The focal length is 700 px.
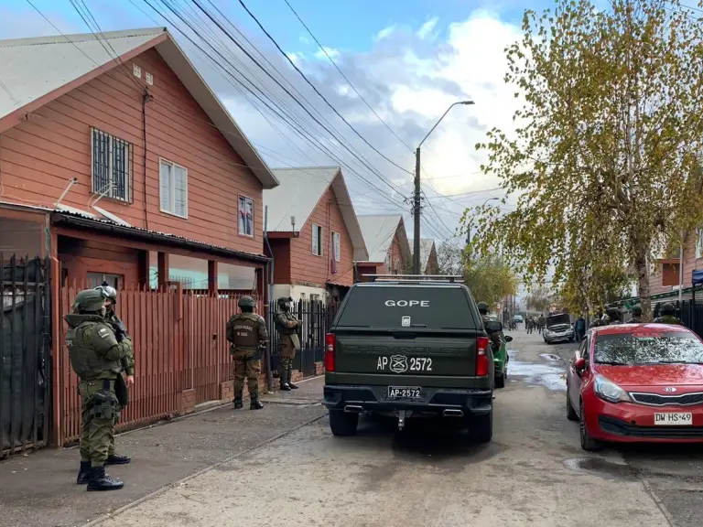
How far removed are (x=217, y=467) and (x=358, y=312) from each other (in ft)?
7.81

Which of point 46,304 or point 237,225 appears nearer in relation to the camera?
point 46,304

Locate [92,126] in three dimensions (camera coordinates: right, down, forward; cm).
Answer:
(-462, -245, 1285)

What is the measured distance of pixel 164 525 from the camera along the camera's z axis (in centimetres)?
520

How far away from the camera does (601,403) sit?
24.6ft

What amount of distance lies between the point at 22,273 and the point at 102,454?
2.46m

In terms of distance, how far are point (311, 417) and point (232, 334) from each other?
188 cm

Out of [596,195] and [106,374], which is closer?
[106,374]

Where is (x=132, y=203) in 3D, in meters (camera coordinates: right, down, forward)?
(-4.26, -1.17, 13.91)

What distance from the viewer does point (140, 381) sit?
30.6 feet

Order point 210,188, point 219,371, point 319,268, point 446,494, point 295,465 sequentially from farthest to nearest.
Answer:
point 319,268 > point 210,188 > point 219,371 > point 295,465 > point 446,494

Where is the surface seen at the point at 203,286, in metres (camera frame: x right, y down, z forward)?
(-3.54, 0.56, 17.05)

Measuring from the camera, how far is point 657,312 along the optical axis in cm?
1450

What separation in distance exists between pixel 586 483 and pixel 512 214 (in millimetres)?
7490

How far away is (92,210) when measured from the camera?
41.9 ft

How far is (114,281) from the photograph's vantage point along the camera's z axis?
13440mm

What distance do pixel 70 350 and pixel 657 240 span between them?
11106 millimetres

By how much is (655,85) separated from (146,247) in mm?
9230

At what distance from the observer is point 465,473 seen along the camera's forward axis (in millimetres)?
6830

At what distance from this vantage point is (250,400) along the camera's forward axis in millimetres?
11988

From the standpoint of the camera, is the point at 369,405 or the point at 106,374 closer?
the point at 106,374

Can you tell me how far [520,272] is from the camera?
13818 millimetres

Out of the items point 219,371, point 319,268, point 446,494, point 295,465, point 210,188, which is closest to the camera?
point 446,494
